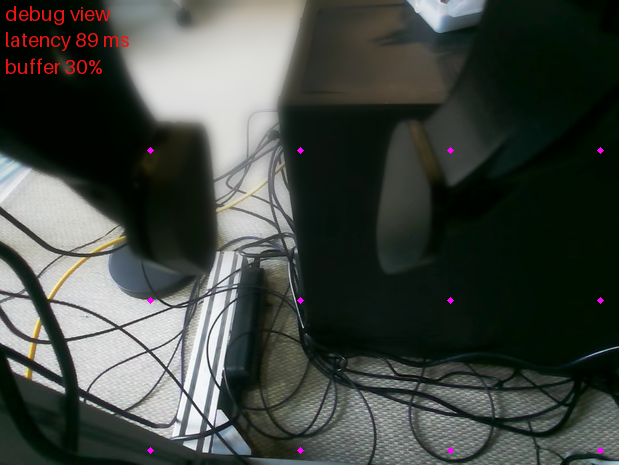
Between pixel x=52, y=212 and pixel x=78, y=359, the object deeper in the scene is pixel x=52, y=212.
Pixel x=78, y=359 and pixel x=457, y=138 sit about 77.0cm from each other.
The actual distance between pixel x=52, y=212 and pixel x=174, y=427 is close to 67.8cm.
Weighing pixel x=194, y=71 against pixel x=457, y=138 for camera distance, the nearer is pixel x=457, y=138.
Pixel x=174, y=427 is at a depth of 52.5cm.
